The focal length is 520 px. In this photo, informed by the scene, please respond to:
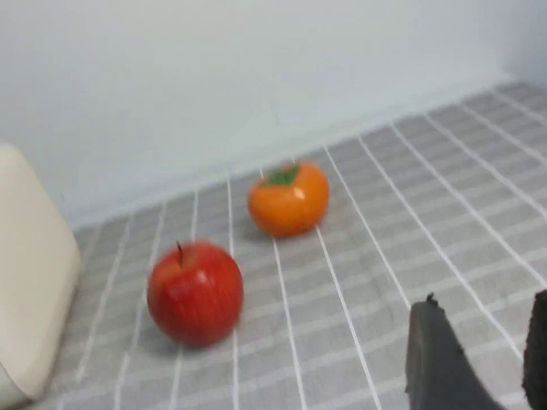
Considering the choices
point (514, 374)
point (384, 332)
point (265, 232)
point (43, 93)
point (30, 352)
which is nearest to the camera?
point (514, 374)

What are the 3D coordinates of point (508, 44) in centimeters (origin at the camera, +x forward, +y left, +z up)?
(72.2, -32.7, 22.4)

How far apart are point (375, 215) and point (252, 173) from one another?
25.7cm

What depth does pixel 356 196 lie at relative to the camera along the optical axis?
1.894 feet

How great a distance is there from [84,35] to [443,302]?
1.795ft

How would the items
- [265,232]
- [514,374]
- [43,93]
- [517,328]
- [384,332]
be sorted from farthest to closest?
[43,93] > [265,232] > [384,332] > [517,328] > [514,374]

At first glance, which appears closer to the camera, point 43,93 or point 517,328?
point 517,328

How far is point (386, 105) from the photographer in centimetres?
74.5

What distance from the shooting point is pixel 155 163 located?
0.75m

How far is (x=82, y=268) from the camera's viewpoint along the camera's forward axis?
64.3 centimetres

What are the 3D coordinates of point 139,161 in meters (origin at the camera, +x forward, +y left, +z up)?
(0.750, 0.192, 0.063)

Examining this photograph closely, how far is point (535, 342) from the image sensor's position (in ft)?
0.34

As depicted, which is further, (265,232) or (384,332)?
(265,232)

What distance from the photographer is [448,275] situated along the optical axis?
41.0 centimetres

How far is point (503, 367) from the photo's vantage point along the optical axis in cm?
31.7

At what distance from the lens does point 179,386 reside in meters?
0.40

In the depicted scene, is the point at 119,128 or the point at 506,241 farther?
the point at 119,128

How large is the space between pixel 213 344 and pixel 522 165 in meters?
0.35

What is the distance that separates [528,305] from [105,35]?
0.58m

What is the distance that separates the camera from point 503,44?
0.72 meters

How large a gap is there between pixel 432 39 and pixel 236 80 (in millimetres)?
275

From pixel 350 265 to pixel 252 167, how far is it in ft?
1.06

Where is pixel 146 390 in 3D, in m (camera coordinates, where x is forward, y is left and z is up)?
(0.405, 0.099, -0.145)
